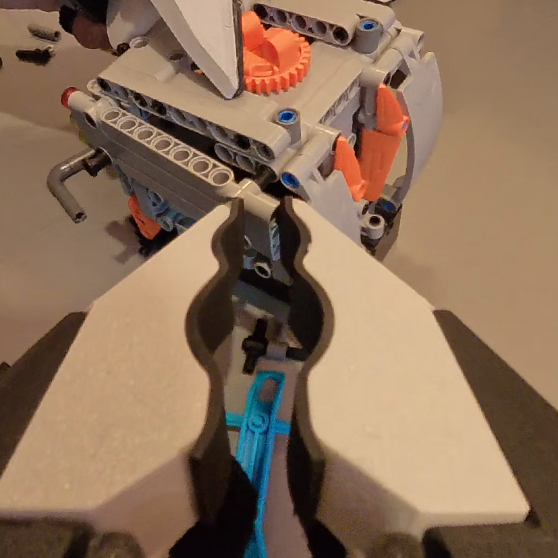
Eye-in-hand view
Where along the depth axis is the spot at x=295, y=405, counting from the camera? Measure in mm. No need to be exact.
77 millimeters
At what distance from the camera does the model at pixel x=186, y=149 appear? Measure in mm. No need to be exact.
158 millimeters
Where along the depth axis is the gear at pixel x=274, y=57, counting from the camera? Measure in mm. No need to be exact.
164 millimeters
Which is closer to the camera if you compare the spot at x=182, y=395 and the spot at x=201, y=101?
the spot at x=182, y=395
Looking at this photo, what's the depth of the spot at x=185, y=161? Measure in mm. No need to be exact.
156 millimeters
The spot at x=506, y=1 or the spot at x=264, y=422, farther from camera?
the spot at x=506, y=1
How much distance separates the camera from the spot at x=258, y=393? Measure in mm. No need to be exact.
216 millimeters
Q: distance between the model at pixel x=186, y=149 and the spot at x=506, y=1? Measure in mm. No need to be exact.
290 millimeters
